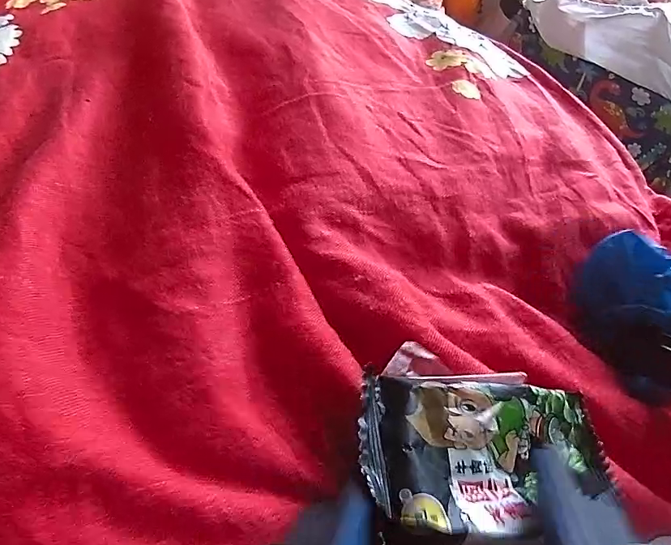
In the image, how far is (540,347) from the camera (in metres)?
0.159

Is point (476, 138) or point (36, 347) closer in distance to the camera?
point (36, 347)

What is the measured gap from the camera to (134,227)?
0.132 metres

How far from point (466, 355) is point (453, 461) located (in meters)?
0.041

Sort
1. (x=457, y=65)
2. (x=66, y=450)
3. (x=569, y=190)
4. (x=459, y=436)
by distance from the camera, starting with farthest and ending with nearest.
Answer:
(x=457, y=65) > (x=569, y=190) > (x=459, y=436) > (x=66, y=450)

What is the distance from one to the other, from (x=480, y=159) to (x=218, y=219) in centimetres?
12.6

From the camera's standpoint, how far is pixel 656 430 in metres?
0.141

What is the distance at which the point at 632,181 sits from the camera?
0.240m

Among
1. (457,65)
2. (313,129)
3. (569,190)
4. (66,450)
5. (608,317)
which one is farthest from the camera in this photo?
(457,65)

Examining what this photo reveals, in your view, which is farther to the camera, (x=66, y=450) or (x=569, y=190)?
(x=569, y=190)

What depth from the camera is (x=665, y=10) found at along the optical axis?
2.500ft

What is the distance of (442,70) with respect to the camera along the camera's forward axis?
0.270 meters

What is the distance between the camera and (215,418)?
10.5cm

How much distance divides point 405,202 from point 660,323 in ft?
0.341

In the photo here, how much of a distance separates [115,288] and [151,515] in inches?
2.22

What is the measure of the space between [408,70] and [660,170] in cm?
97.9

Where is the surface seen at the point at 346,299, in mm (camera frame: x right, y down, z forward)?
(3, 8, 144)

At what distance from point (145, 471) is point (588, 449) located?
0.109m

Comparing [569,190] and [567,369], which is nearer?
[567,369]

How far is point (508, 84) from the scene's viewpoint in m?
0.285

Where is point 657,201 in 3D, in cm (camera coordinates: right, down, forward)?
(18.4, -4.9, 24.7)

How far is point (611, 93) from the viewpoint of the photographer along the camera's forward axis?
0.871 m

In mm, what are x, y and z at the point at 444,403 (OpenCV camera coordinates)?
(26, 32, 116)
